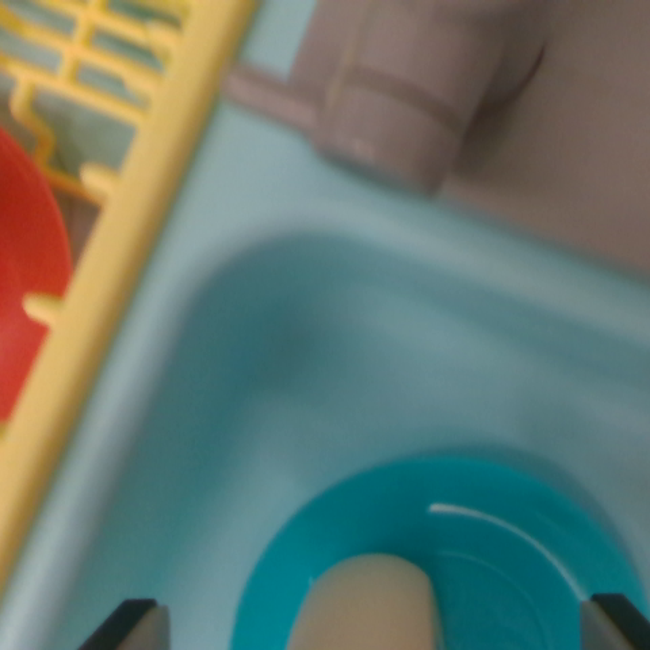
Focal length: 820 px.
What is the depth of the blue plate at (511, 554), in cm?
19.4
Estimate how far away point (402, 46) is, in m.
0.10
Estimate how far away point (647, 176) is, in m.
0.13
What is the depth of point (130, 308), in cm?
14.6
